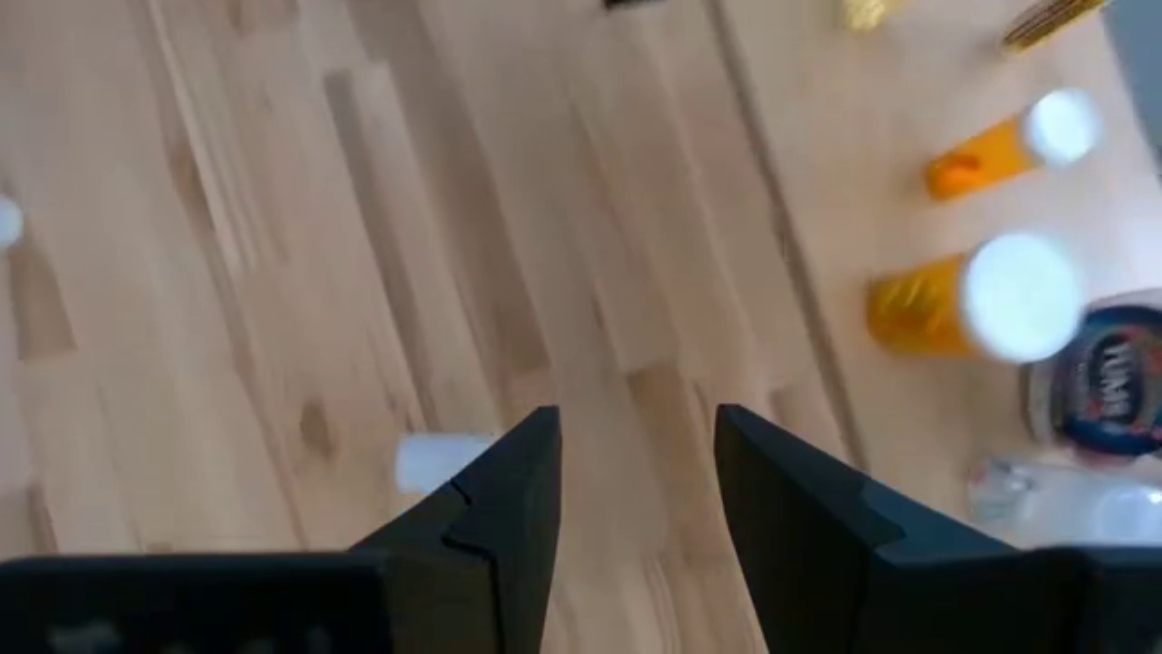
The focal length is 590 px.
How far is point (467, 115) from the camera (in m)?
0.39
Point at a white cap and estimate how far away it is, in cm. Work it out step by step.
Pixel: (1023, 298)
Edges: (1023, 235), (1023, 362)
Size in the image = 362 - 235 = 127 px
True size ~ 4.4 cm
Distance from the camera = focal length * true size / size in the image = 590 * 4.4 / 127 = 20.4 cm
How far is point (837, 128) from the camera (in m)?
0.27
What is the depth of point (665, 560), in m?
0.39
